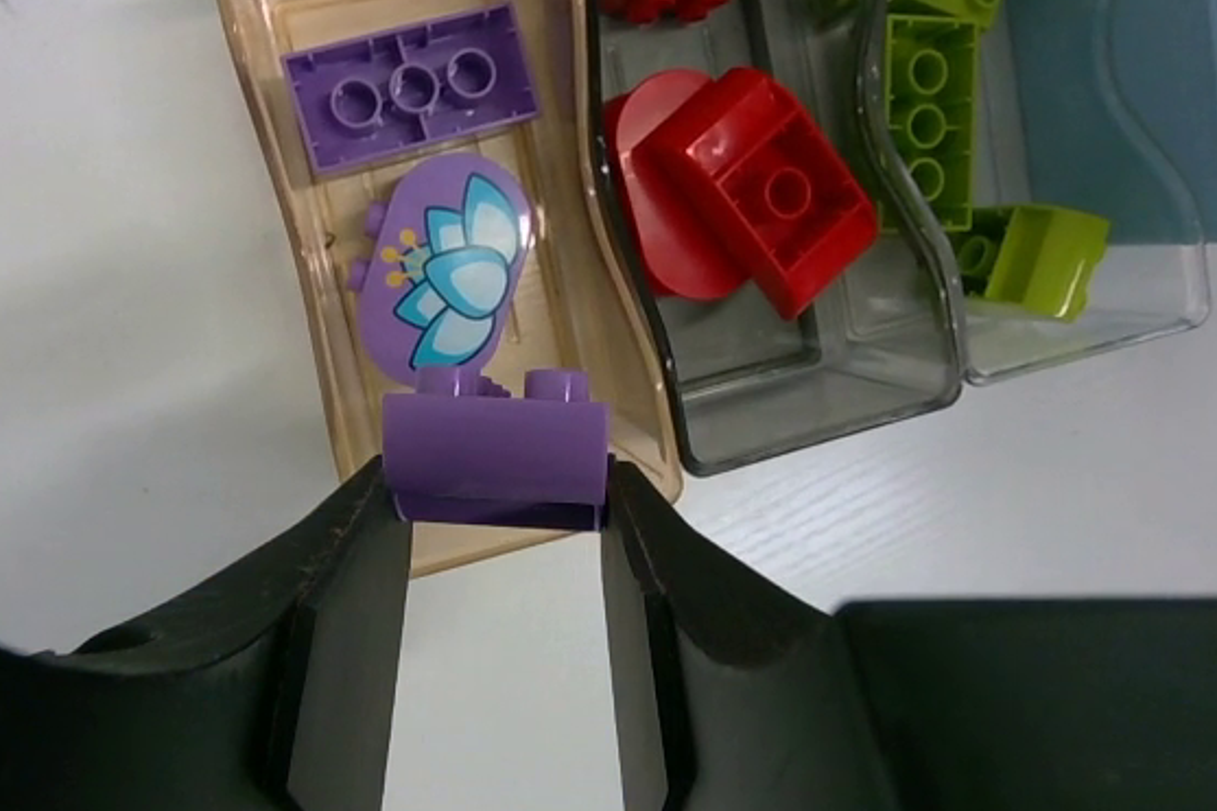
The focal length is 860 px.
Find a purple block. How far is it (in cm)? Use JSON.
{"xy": [383, 95], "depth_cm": 23.2}
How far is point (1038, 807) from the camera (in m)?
0.029
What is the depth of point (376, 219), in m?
0.222
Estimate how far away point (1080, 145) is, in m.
0.269
